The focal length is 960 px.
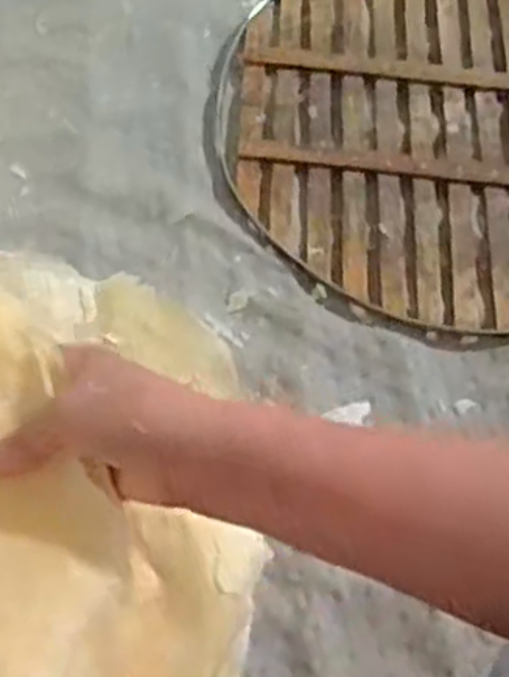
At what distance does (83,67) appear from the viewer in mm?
823

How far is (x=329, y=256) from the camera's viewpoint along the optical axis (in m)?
0.731

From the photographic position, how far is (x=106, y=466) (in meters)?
0.478

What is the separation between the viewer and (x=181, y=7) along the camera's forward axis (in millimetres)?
852

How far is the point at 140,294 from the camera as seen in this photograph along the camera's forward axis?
688mm

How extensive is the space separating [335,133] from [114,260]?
0.215 meters

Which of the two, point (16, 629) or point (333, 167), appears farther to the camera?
point (333, 167)

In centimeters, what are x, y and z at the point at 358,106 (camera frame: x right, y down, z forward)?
(8.6, -19.3, 80.5)

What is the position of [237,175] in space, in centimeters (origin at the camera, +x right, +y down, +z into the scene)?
(-1.4, -13.0, 76.4)

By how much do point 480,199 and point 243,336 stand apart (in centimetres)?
22.3

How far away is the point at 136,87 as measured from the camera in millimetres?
815

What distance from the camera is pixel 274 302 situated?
0.711 meters

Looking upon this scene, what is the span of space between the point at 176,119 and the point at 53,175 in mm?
113

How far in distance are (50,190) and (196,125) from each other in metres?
0.133

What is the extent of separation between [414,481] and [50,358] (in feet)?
0.655

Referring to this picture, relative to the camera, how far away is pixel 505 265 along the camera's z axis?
0.731m

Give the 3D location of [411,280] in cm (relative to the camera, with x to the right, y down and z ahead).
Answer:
(11.7, -4.3, 72.2)

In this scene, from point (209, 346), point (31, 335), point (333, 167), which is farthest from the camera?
point (333, 167)

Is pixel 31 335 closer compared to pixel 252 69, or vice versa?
pixel 31 335

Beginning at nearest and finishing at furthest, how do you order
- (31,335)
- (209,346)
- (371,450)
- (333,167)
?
(371,450), (31,335), (209,346), (333,167)

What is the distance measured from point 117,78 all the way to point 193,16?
94mm

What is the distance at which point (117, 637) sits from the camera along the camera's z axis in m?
0.569
